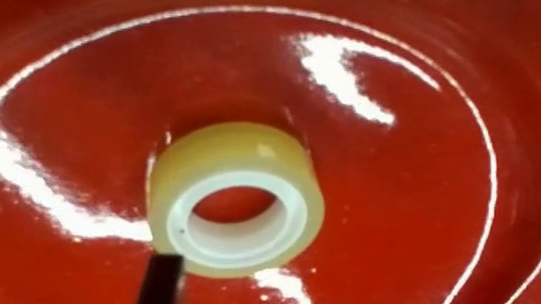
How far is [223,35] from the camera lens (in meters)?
0.17

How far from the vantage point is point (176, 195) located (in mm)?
182

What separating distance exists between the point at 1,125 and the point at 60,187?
0.083ft

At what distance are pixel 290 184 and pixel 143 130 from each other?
39 millimetres

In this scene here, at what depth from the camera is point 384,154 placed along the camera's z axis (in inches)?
7.90

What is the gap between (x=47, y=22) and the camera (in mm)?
154

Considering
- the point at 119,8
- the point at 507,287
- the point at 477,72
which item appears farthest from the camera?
the point at 507,287

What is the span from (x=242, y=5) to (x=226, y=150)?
3.8 cm

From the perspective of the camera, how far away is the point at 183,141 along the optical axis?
185 mm

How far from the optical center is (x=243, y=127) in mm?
185

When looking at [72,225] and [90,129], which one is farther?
[72,225]

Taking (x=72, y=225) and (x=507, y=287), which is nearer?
(x=72, y=225)

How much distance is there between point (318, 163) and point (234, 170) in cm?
2.9

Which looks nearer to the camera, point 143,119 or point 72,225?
point 143,119

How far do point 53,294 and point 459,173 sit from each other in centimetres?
12.6

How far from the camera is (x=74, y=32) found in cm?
15.9

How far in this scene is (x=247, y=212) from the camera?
0.20 metres

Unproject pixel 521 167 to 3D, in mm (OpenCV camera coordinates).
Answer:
(69, 5, 205)

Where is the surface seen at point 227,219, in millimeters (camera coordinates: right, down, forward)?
(-12, 19, 204)

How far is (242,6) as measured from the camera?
0.16 m

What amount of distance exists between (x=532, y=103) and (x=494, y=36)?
2.7 centimetres

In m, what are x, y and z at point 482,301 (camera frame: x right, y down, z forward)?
(0.070, 0.050, 0.243)

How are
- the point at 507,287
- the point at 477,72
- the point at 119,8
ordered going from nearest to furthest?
the point at 119,8 → the point at 477,72 → the point at 507,287
